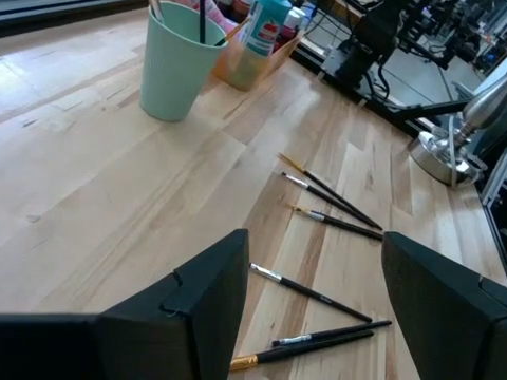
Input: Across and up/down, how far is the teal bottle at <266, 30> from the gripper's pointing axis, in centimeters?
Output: To center the teal bottle at <266, 30> on the tool axis, the gripper moves 3.9 cm to the left and 10.6 cm up.
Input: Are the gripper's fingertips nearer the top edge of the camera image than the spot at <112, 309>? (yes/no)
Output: Yes.
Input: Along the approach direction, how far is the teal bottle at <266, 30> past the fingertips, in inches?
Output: Estimated 16.7 in.
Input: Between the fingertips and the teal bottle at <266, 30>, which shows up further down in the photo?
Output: In the photo, the fingertips appear further down.
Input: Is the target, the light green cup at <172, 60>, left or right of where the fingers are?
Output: Pretty sure it's left.
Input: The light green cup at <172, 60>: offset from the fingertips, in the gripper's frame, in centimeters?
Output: Shift 12.3 cm to the left, 6.3 cm up and 26.3 cm forward.
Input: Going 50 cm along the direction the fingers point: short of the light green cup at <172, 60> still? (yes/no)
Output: No.
